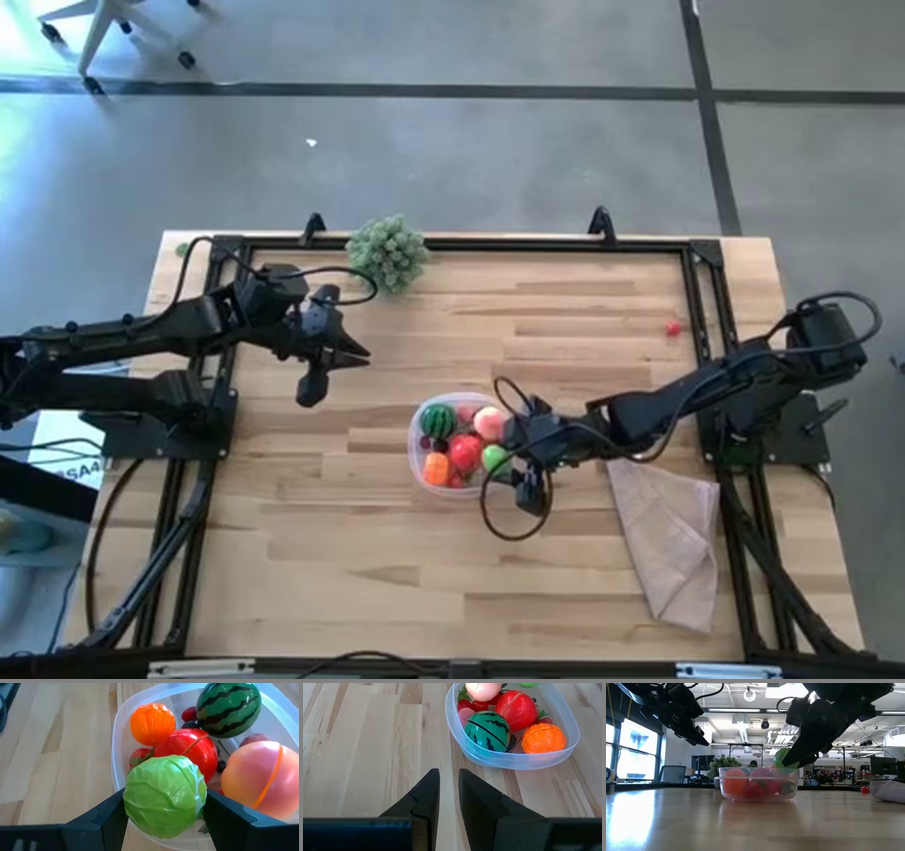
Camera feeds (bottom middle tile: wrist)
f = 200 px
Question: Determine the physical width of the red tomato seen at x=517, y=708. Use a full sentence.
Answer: Side to side, the width of the red tomato seen at x=517, y=708 is about 0.056 m.

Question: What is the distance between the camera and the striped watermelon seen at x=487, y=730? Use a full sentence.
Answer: Measured from the camera, the striped watermelon seen at x=487, y=730 is 0.238 m away.

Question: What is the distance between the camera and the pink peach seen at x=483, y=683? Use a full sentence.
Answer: The range from the camera to the pink peach seen at x=483, y=683 is 0.275 m.

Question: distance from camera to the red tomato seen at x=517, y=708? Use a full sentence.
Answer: Relative to the camera, the red tomato seen at x=517, y=708 sits at a depth of 0.253 m.

